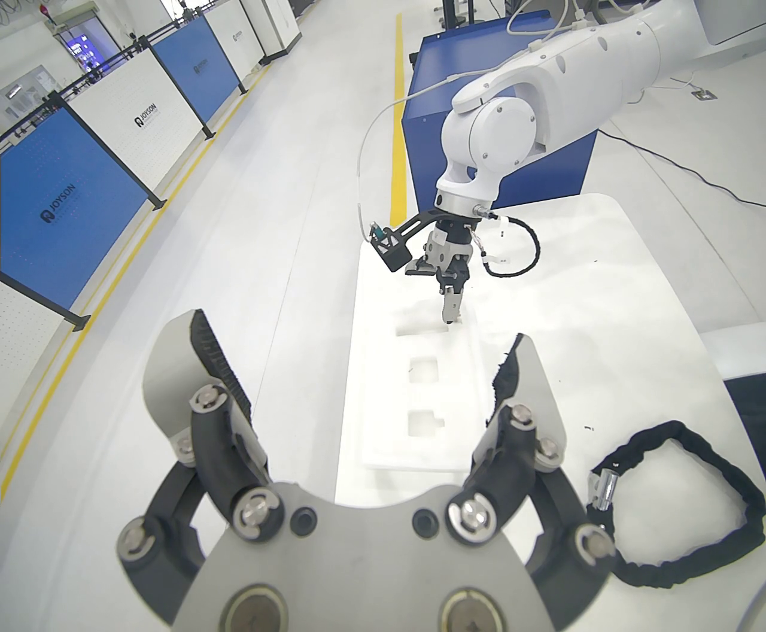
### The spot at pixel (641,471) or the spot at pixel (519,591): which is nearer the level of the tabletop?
the spot at pixel (641,471)

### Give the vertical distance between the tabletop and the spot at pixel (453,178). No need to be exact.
approximately 27 cm

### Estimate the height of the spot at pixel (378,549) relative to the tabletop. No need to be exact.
approximately 43 cm

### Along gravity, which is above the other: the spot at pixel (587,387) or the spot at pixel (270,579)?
the spot at pixel (270,579)

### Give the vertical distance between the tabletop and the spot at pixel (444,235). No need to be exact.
approximately 22 cm

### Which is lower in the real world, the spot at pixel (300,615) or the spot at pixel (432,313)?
the spot at pixel (432,313)

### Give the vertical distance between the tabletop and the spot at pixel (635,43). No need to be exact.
approximately 37 cm

